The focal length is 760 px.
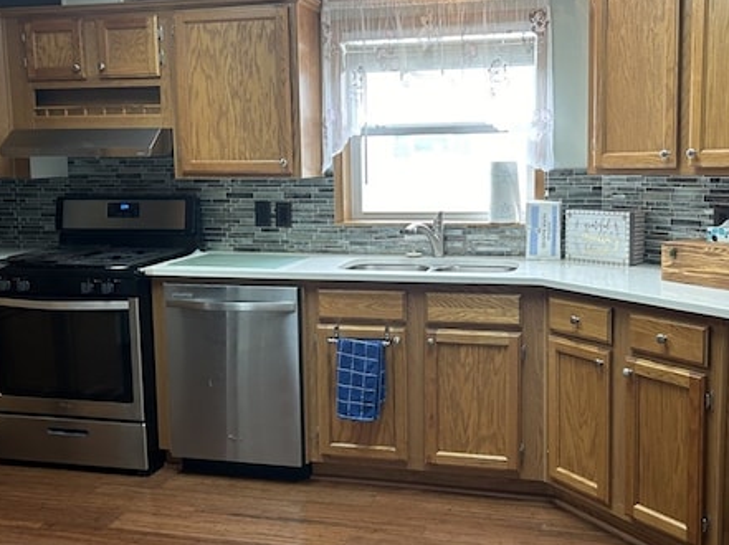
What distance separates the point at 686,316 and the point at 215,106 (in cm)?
216

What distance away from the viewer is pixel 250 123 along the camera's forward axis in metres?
3.36

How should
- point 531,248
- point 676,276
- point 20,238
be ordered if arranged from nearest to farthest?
1. point 676,276
2. point 531,248
3. point 20,238

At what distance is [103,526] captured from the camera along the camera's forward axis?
2.90m

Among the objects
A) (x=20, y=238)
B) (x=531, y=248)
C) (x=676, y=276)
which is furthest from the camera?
(x=20, y=238)

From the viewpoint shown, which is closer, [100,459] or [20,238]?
[100,459]

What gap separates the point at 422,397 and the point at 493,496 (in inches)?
19.4

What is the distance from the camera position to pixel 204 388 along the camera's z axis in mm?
3269

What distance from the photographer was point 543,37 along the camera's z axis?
10.6 feet

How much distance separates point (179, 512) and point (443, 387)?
114 cm

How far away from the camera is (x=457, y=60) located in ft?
10.9

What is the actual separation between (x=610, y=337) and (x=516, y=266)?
673mm

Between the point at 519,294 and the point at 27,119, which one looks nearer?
the point at 519,294

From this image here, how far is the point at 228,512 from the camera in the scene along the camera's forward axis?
2988 millimetres

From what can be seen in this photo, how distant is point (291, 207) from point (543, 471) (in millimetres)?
1689

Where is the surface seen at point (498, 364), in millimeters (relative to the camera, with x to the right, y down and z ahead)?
(522, 357, 2949)

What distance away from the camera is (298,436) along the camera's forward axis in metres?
3.19

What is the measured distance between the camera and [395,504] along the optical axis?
9.94 ft

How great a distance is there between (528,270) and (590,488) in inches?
33.9

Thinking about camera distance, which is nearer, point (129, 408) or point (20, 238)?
point (129, 408)

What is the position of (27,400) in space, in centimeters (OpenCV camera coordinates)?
(-150, 57, 344)

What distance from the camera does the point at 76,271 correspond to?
3280mm

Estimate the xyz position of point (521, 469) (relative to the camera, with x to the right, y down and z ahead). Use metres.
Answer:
(0.62, 0.78, 2.98)
